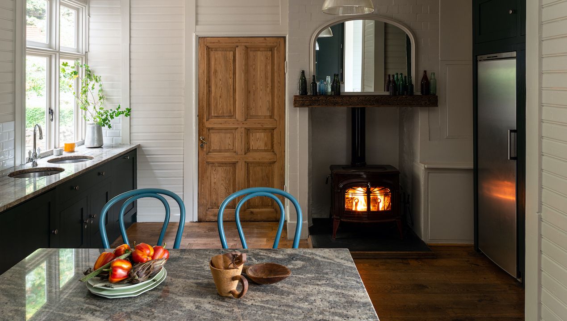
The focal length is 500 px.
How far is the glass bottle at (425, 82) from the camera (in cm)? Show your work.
Endpoints: (425, 70), (425, 95)
Real span: about 24.3 cm
Span in pixels = 95 - 70 = 25 px
Depth = focal length * real span / span in pixels = 500 * 24.3 / 25 = 486.0 cm
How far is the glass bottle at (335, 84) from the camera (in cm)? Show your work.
Endpoints: (335, 73), (335, 95)
Real span: about 21.3 cm
Span in pixels = 95 - 73 = 22 px
Depth = focal length * real span / span in pixels = 500 * 21.3 / 22 = 484.1 cm
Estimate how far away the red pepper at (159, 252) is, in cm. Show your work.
Endpoints: (152, 256), (169, 256)
Real span: about 6.4 cm
Span in pixels = 169 - 152 = 17 px
Depth = focal length * real span / span in pixels = 500 * 6.4 / 17 = 188.2 cm
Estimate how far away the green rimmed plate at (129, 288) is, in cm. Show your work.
Endpoints: (86, 288), (166, 276)
Real span: about 27.1 cm
Span in pixels = sqrt((166 - 86)^2 + (288 - 276)^2) = 81 px
Depth = focal length * real span / span in pixels = 500 * 27.1 / 81 = 167.3 cm
